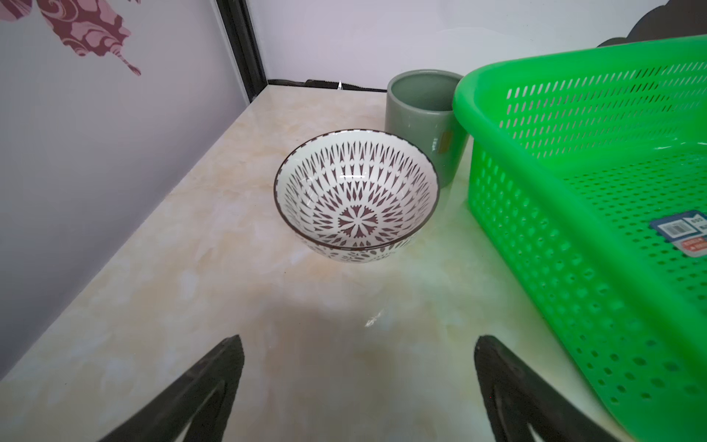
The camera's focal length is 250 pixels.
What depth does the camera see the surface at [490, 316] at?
165 mm.
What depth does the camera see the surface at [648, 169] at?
254 mm.
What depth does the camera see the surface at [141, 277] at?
189 mm.
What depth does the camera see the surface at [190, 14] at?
307 mm.
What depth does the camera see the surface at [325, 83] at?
419 mm.
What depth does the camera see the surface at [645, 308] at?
80 mm.
